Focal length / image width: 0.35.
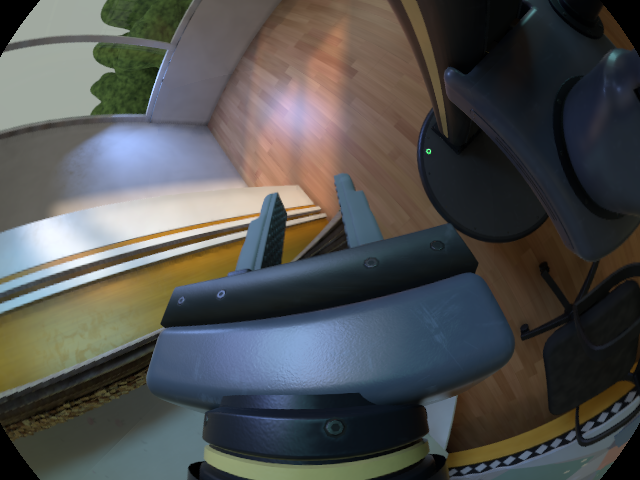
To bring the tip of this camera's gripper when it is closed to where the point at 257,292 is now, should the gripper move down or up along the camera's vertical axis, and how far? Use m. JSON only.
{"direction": "down", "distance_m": 0.047}

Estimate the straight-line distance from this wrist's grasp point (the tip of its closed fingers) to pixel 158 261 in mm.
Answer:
599

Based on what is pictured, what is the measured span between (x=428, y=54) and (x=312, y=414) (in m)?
0.333

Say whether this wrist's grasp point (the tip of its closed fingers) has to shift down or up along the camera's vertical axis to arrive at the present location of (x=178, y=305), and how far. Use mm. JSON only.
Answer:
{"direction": "down", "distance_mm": 56}

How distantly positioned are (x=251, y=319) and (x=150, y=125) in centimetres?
211.0

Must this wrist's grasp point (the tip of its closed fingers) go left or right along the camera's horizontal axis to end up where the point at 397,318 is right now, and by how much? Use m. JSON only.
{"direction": "right", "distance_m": 0.025}

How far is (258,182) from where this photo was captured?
5.013ft

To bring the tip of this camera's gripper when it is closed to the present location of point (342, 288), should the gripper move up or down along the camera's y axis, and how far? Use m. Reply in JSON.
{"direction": "down", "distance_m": 0.044}

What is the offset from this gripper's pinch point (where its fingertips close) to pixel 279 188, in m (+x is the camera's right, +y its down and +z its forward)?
(-0.214, -0.251, 1.028)

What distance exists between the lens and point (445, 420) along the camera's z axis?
658 mm

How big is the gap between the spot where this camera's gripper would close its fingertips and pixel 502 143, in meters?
0.233

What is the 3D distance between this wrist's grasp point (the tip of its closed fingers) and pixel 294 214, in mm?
944

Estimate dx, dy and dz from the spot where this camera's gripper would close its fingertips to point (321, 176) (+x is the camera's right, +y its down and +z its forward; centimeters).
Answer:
(1.6, -33.1, 108.1)

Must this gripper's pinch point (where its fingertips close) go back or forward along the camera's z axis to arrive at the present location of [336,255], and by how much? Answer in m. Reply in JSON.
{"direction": "back", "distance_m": 0.084}

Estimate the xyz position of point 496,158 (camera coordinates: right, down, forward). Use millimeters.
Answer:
(591, -273, 544)

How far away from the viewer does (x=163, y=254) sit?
1.781ft

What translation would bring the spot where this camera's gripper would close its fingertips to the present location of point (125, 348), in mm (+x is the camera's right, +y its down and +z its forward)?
(-432, 276, 169)

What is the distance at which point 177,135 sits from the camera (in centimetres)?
144.5

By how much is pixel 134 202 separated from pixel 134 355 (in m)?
0.513

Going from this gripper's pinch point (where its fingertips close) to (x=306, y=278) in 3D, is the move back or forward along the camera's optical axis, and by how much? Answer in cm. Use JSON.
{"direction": "back", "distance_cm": 8.8}
